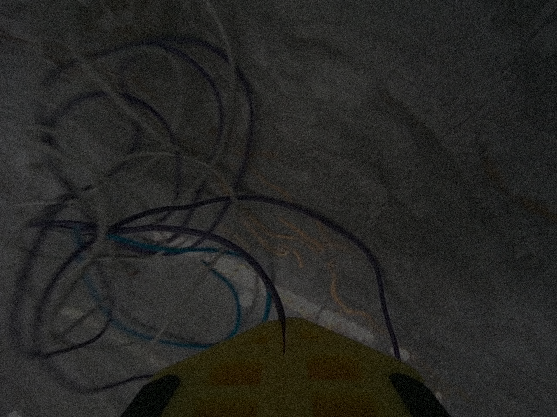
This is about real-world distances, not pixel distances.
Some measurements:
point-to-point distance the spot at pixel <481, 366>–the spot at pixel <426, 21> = 12.9 centimeters.
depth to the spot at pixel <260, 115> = 13.8 centimeters.
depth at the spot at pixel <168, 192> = 15.6 centimeters.
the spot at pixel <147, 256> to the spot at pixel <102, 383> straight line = 8.7 centimeters.
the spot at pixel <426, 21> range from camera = 11.5 centimeters.
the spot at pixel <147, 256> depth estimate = 16.6 centimeters.
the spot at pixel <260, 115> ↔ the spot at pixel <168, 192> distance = 5.6 centimeters.
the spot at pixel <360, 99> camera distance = 12.6 centimeters.
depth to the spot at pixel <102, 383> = 19.0 centimeters.
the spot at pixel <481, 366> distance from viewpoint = 12.9 centimeters.
